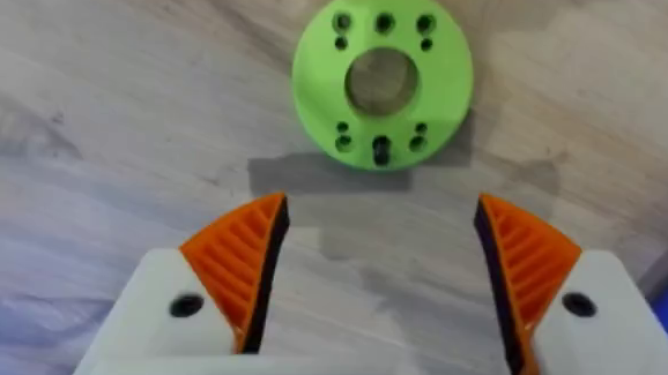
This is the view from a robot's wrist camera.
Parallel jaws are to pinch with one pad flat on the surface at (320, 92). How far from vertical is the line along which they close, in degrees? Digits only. 1
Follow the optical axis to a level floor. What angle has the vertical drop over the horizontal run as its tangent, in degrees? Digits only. 67
